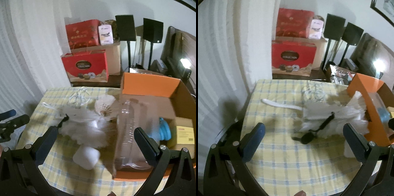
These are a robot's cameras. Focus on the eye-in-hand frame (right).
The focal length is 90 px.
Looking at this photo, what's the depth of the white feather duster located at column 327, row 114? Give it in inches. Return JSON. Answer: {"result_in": 8.9}
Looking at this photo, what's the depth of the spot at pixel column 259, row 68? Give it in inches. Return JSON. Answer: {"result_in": 14.5}
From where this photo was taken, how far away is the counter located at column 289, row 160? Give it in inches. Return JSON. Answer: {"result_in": 7.4}
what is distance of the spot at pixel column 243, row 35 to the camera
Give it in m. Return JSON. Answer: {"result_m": 0.193}
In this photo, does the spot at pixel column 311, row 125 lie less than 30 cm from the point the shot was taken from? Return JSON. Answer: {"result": true}
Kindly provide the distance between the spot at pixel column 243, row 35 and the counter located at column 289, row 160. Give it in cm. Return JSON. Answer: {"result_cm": 35.6}
